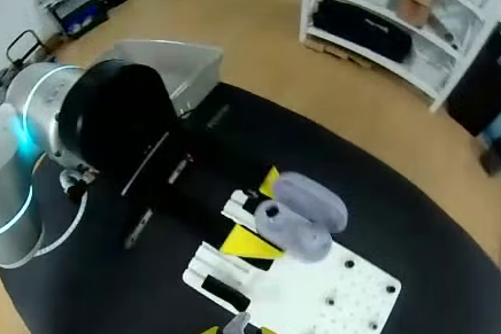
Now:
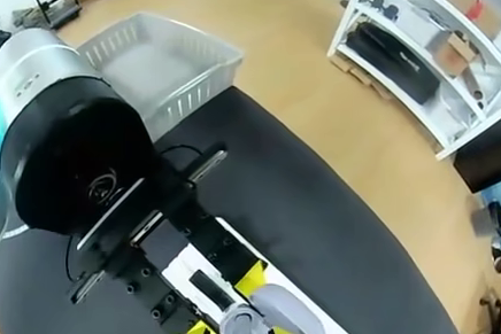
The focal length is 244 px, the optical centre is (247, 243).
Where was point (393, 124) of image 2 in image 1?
[381, 89]
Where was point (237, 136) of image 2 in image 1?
[238, 122]
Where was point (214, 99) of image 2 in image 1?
[208, 96]
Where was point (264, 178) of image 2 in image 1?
[272, 151]
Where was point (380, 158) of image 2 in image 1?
[378, 124]
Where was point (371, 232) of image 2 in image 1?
[382, 176]
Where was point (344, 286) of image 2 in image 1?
[370, 229]
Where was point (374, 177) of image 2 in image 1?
[376, 143]
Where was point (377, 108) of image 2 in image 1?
[361, 78]
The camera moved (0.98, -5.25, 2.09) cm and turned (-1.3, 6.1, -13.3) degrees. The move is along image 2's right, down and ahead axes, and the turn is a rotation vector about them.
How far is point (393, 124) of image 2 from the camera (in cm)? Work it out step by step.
Match in image 1: (381, 89)
Lens distortion: too large to triangulate
Depth ≈ 132.8 cm
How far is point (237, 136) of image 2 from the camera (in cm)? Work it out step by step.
Match in image 1: (238, 122)
Lens distortion: too large to triangulate
Depth ≈ 36.4 cm
